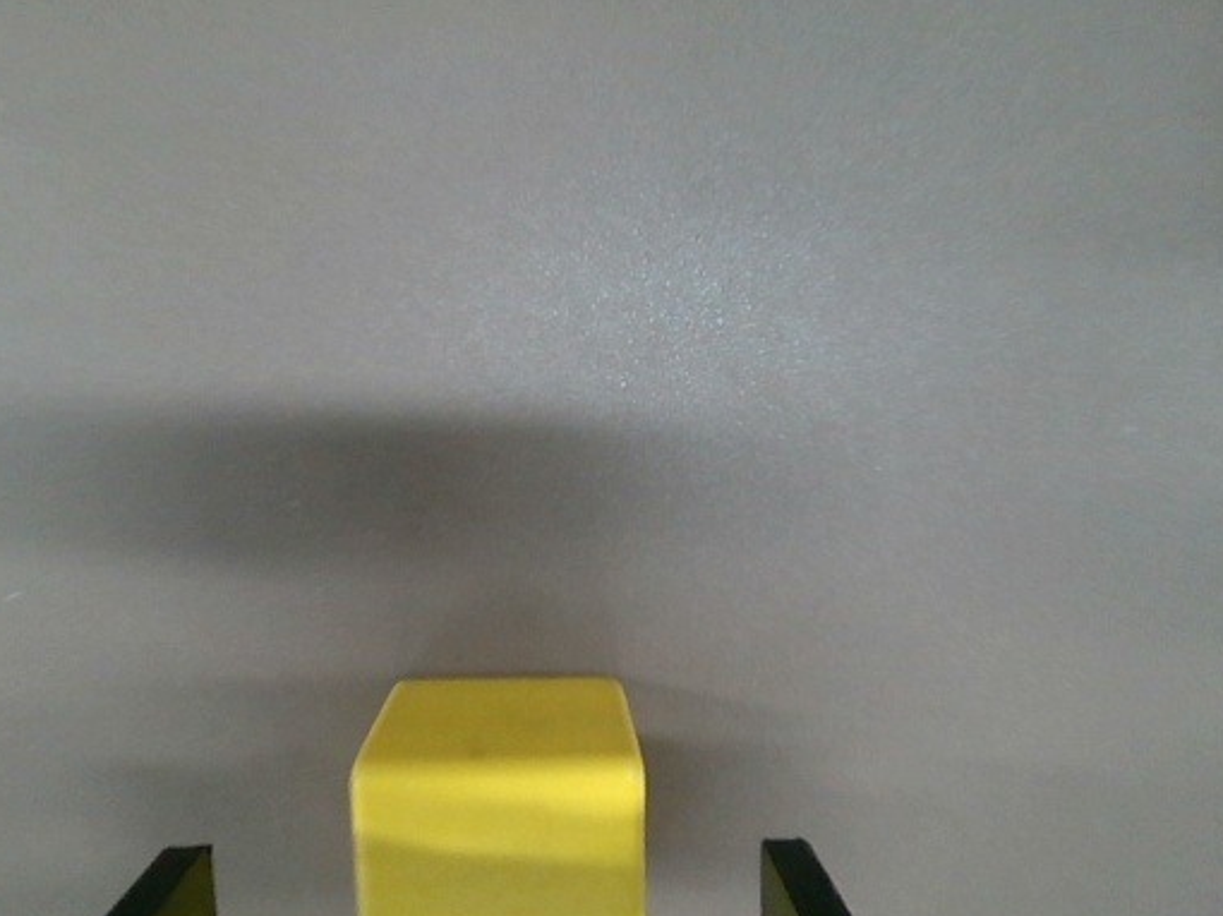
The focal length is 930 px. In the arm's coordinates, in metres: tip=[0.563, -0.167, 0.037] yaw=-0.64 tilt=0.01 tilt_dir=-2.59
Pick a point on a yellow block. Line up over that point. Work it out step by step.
Yellow block: at (499, 854)
Spot straight below the gripper: (489, 859)
Gap right in the picture ≈ 0.003 m
Gap up in the picture ≈ 0.006 m
Picture right, in the arm's axes = (cos(yaw), sin(yaw)) = (cos(-0.64), sin(-0.64)) = (0.802, -0.597)
Picture up, in the arm's axes = (-sin(yaw), cos(yaw)) = (0.597, 0.802)
Move = gap right × picture right + gap up × picture up = 0.003 × (0.802, -0.597) + 0.006 × (0.597, 0.802) = (0.006, 0.003) m
Goal = tip + move = (0.563, -0.167) + (0.006, 0.003) = (0.569, -0.164) m
Distance to move = √(0.006² + 0.003²) = 0.007 m
Already lined up (within 0.02 m)? 0.007 < 0.02, so yes
